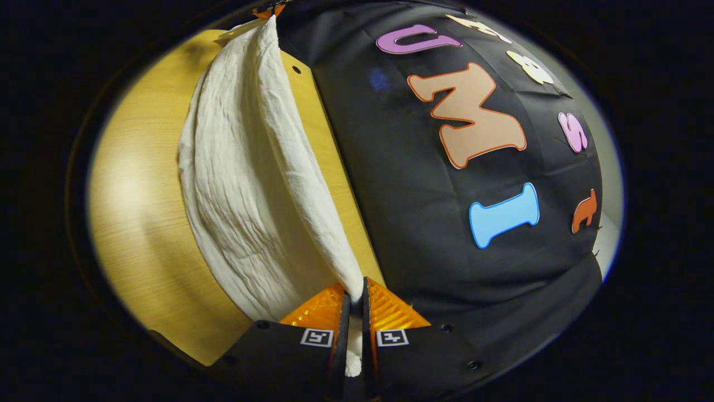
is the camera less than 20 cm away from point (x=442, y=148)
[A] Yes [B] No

[B]

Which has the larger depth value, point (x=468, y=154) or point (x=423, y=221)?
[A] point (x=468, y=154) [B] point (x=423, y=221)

[B]

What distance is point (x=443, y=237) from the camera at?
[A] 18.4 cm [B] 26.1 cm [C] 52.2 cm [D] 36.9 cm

[C]

